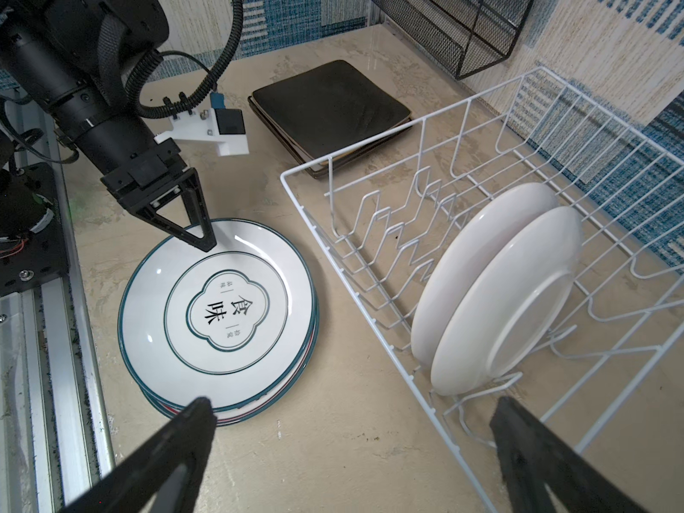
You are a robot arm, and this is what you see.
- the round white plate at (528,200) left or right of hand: right
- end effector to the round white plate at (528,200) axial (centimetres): 15.6
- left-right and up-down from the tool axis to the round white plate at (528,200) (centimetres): 13.9 to the right, 2.0 up
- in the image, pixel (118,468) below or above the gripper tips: below
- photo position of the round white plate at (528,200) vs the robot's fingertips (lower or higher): higher
